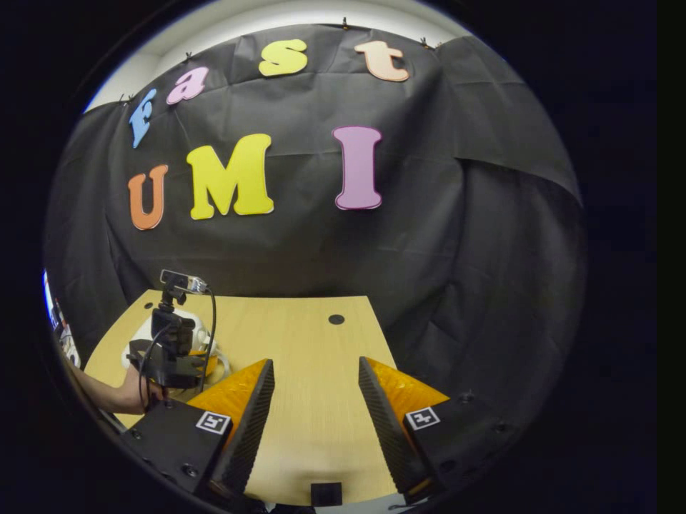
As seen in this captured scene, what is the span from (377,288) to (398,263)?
0.142 m

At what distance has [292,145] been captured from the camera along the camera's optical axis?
71.6 centimetres

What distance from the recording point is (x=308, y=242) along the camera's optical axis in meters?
0.840

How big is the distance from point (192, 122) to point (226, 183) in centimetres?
36.0

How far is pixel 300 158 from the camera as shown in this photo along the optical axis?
2.413 feet

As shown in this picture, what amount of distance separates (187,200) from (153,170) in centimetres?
25.2

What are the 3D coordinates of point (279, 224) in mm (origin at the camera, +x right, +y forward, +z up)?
(-220, 805, 135)

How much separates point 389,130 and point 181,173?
2.628ft

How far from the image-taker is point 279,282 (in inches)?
34.82

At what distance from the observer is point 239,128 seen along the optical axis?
666 mm

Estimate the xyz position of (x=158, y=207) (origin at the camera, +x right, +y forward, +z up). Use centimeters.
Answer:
(-74.4, 72.9, 26.1)

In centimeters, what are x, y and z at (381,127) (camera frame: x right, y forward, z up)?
(15.4, 71.7, 52.9)

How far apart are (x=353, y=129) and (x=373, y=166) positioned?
169 millimetres

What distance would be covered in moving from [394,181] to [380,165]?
82 mm

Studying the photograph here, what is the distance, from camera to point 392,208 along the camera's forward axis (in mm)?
834

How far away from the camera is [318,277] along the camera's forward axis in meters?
0.893

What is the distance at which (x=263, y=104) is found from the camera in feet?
2.121

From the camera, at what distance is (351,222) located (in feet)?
2.732
